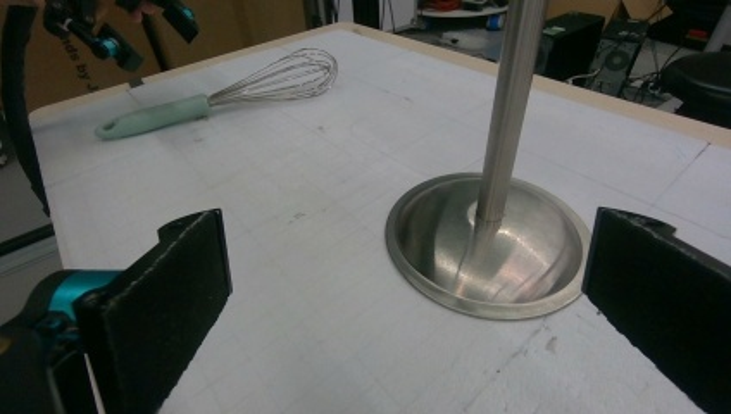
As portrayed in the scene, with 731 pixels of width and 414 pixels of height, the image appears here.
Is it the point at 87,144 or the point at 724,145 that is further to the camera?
the point at 87,144

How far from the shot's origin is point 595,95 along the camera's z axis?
0.43 meters

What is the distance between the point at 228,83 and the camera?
53.9 centimetres

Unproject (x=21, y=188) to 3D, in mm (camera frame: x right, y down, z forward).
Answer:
(-1370, -70, 1484)

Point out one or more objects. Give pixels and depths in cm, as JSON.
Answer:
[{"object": "whisk", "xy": [214, 97], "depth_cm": 47.5}]

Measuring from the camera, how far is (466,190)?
1.016ft

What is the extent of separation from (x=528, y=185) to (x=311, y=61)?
410 millimetres

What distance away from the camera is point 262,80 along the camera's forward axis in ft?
1.78

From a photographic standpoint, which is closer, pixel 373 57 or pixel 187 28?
pixel 187 28

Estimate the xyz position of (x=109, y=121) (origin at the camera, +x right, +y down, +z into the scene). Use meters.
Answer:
(-0.325, -0.108, 0.473)

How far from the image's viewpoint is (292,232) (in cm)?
29.2

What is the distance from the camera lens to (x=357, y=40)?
65.1cm

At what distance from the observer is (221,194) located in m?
0.34

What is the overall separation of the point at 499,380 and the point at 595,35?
189.8 cm

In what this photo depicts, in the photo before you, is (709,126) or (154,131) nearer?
(709,126)

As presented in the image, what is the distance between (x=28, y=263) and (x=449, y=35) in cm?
264.8

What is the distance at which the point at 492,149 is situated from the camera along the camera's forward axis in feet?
0.74

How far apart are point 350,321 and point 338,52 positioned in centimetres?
50.1
